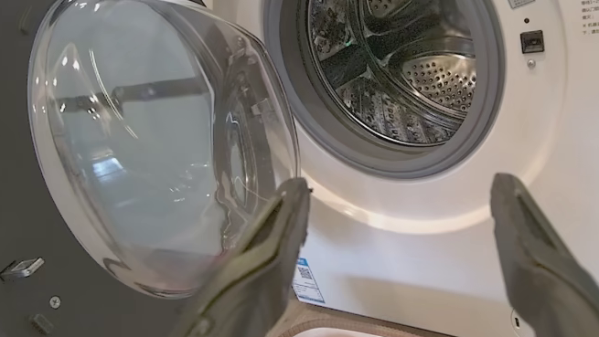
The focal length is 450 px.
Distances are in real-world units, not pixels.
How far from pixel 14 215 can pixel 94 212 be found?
5.0 cm

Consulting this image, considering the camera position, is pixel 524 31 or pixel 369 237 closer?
pixel 524 31

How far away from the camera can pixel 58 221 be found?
0.31 metres

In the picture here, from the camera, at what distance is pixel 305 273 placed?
842 mm

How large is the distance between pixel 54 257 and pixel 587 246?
1.639ft

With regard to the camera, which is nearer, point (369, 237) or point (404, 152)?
point (404, 152)

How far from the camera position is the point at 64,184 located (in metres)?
0.32

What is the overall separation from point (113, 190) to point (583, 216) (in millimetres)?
454

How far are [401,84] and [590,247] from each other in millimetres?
458

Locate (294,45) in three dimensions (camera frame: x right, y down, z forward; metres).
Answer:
(-0.008, -0.175, 0.638)

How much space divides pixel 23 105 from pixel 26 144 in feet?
0.08

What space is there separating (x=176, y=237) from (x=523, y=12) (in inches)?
14.64

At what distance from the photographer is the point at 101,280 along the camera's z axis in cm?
32.8

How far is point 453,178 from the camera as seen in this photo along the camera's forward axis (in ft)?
1.84

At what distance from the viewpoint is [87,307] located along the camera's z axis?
0.32m

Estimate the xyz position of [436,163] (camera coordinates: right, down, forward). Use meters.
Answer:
(0.176, -0.004, 0.563)

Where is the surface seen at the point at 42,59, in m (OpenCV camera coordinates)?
(-0.162, -0.071, 0.316)

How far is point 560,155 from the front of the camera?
0.43 m

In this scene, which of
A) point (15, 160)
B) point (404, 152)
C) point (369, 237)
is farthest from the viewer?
point (369, 237)

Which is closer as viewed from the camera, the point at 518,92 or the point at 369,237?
the point at 518,92

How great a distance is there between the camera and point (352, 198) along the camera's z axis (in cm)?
68.5

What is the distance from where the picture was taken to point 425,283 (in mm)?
672

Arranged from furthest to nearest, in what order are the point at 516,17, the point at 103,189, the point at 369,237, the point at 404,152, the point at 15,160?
the point at 369,237 → the point at 404,152 → the point at 516,17 → the point at 103,189 → the point at 15,160
